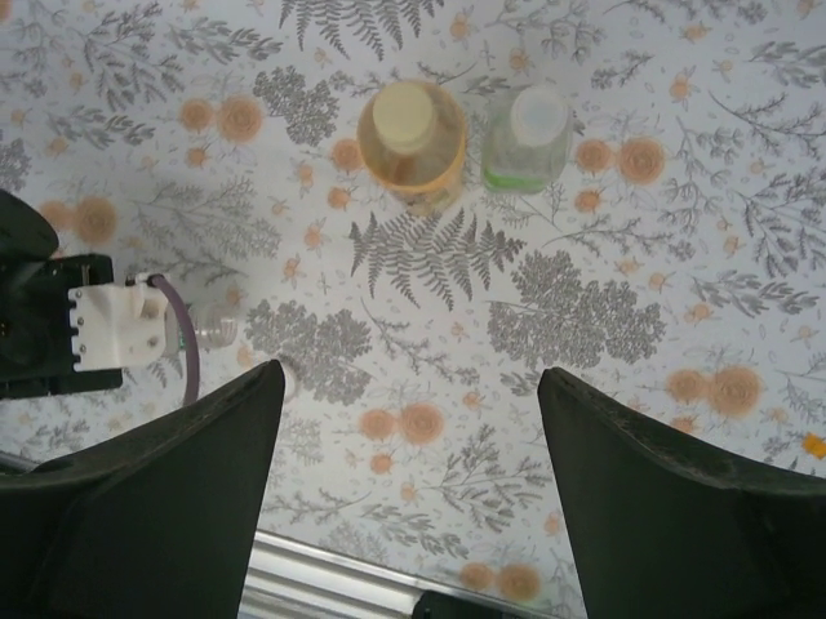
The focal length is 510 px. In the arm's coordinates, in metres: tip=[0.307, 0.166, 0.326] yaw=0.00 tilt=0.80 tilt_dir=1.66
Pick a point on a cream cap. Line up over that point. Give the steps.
Cream cap: pixel (403, 106)
Going straight down, the gripper lands at: (446, 303)
Gap right in the picture ≈ -0.014 m
Gap up in the picture ≈ 0.108 m
Picture right, in the arm's axes = (cos(yaw), sin(yaw)) = (cos(0.00), sin(0.00)) = (1.000, 0.000)
Picture up, in the arm's axes = (-sin(yaw), cos(yaw)) = (0.000, 1.000)
Move = gap right × picture right + gap up × picture up = -0.014 × (1.000, 0.000) + 0.108 × (0.000, 1.000) = (-0.014, 0.108) m
Target = tip + move = (0.307, 0.166) + (-0.014, 0.108) = (0.293, 0.274) m
Length of the move = √((-0.014)² + 0.108²) = 0.109 m
Lined up already (within 0.02 m)? 0.109 ≥ 0.02, so no
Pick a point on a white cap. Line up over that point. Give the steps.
White cap: pixel (540, 112)
Going straight down, the gripper lands at: (446, 303)
Gap right in the picture ≈ 0.058 m
Gap up in the picture ≈ 0.120 m
Picture right, in the arm's axes = (cos(yaw), sin(yaw)) = (cos(0.00), sin(0.00)) = (1.000, 0.000)
Picture up, in the arm's axes = (-sin(yaw), cos(yaw)) = (0.000, 1.000)
Move = gap right × picture right + gap up × picture up = 0.058 × (1.000, 0.000) + 0.120 × (0.000, 1.000) = (0.058, 0.120) m
Target = tip + move = (0.307, 0.166) + (0.058, 0.120) = (0.365, 0.286) m
Length of the move = √(0.058² + 0.120²) = 0.133 m
Lined up already (within 0.02 m)? 0.133 ≥ 0.02, so no
